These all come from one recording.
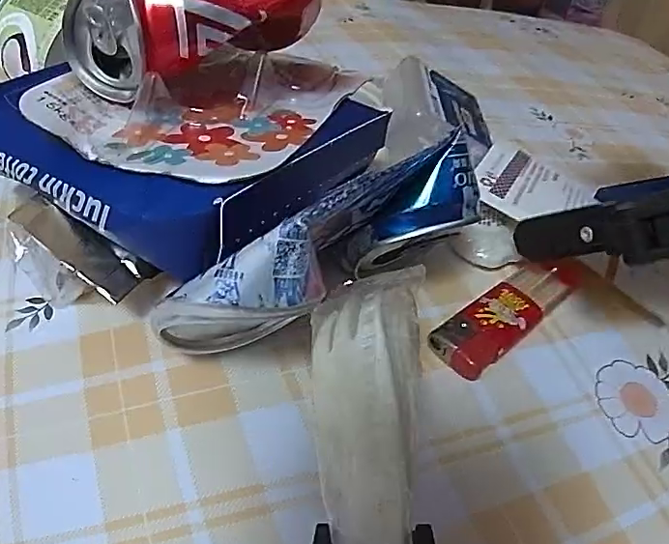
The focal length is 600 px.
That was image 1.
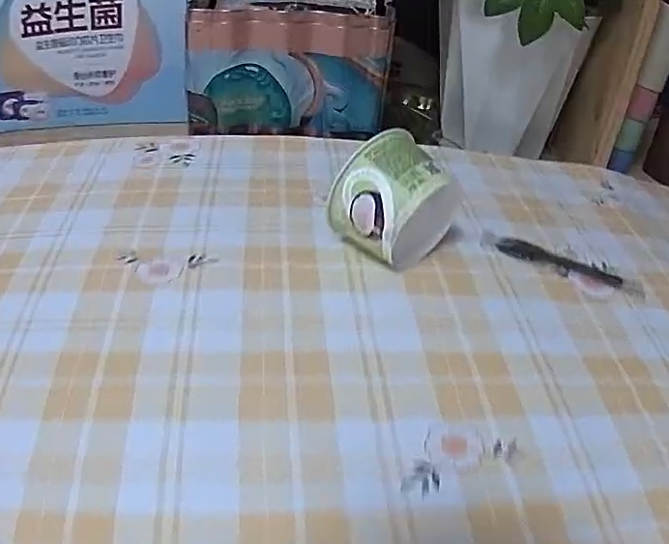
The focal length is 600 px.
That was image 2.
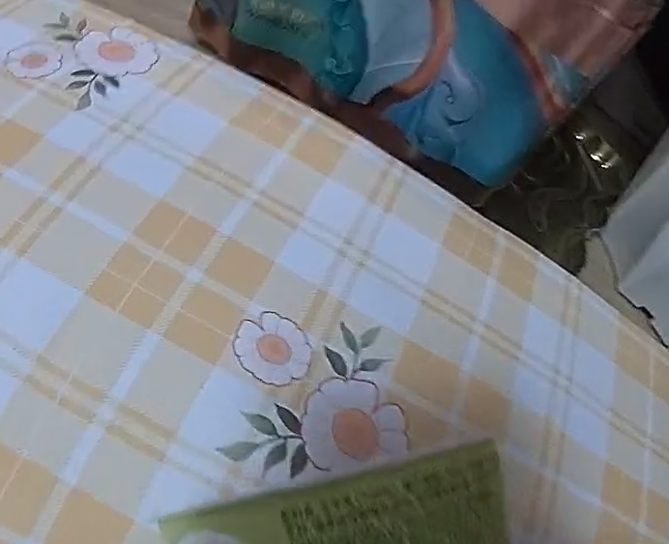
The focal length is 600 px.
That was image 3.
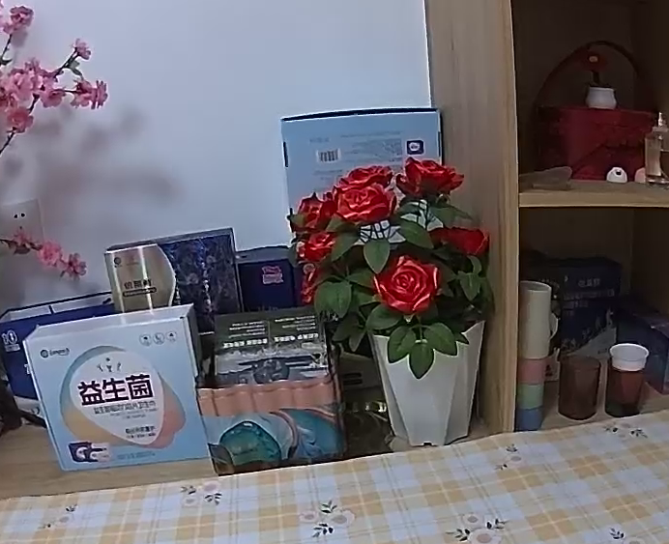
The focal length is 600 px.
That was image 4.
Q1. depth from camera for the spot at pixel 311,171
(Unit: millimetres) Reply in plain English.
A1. Depth: 1011 millimeters.

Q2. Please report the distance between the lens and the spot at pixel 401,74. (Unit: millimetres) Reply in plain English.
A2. The spot at pixel 401,74 sits about 1066 millimeters away.

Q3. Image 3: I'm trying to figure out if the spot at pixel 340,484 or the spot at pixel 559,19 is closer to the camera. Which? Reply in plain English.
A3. I'd say the spot at pixel 340,484.

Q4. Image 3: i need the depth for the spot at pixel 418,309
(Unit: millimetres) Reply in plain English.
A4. Its depth is about 229 millimeters.

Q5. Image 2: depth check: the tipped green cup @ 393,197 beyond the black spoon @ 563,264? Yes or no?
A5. No

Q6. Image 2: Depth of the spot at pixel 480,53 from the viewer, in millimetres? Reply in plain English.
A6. Estimated at 569 millimeters.

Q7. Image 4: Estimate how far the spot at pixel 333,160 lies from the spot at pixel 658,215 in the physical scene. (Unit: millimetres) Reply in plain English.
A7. Around 623 millimeters.

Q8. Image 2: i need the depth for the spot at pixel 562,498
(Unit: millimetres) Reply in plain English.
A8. It's about 263 millimeters away.

